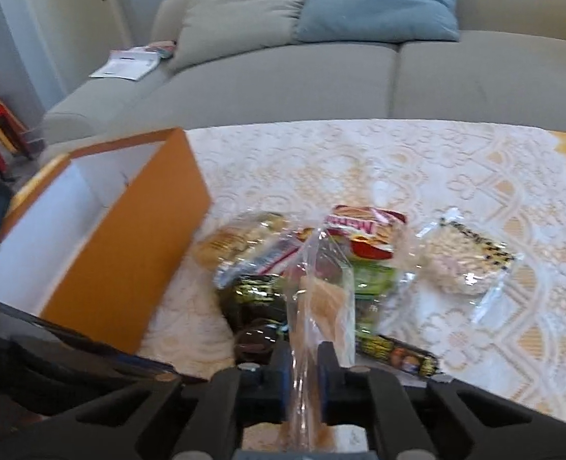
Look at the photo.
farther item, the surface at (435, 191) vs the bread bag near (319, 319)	surface at (435, 191)
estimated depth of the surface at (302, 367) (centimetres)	12.2
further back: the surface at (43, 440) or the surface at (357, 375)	surface at (357, 375)
